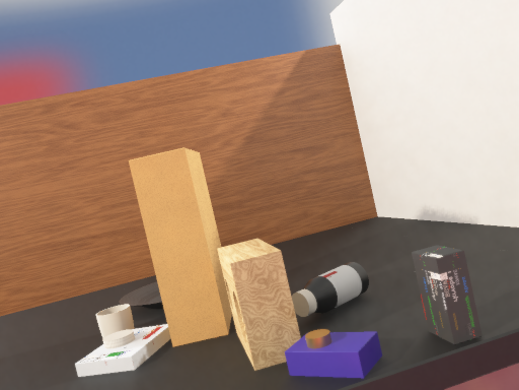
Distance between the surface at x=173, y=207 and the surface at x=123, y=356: 18 centimetres
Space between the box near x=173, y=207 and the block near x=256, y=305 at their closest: 1 centimetre
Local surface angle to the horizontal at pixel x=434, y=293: 90°
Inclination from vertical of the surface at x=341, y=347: 88°
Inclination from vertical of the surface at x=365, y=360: 1°
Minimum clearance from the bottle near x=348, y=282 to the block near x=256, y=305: 2 centimetres
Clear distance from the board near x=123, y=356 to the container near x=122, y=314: 1 centimetre
